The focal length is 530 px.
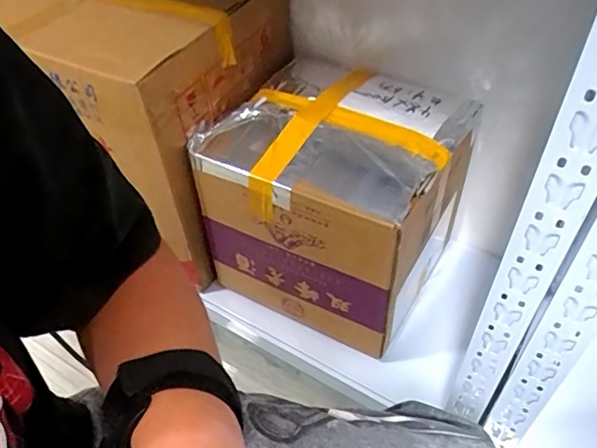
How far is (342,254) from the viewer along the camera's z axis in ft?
2.55

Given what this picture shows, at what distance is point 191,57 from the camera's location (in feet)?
2.67

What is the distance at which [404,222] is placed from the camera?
28.34 inches

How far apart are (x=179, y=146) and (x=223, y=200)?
0.11m

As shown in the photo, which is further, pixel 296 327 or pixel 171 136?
pixel 296 327

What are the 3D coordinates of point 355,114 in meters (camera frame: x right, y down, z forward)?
(0.089, -0.171, 0.846)

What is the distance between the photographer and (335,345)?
948mm

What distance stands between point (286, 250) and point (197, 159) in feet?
0.65

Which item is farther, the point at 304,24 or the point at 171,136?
the point at 304,24

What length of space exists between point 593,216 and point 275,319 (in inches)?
25.02

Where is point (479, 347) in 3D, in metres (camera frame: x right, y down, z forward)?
(0.223, 0.152, 0.642)

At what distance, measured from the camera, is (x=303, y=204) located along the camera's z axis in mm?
746

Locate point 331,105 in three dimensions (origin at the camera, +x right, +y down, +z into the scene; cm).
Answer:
(5.3, -18.8, 85.6)

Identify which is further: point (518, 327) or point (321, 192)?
point (321, 192)

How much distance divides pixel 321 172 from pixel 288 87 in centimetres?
22.3

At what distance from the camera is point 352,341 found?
0.93 metres

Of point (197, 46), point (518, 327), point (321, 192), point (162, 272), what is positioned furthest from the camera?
point (197, 46)

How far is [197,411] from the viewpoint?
23.5 cm

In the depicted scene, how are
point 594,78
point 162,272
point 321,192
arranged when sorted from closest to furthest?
point 162,272 < point 594,78 < point 321,192

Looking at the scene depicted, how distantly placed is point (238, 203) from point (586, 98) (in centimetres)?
53.5

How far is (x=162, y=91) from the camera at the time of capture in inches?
30.21

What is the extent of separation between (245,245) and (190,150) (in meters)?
0.18

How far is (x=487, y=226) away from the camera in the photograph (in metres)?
1.08
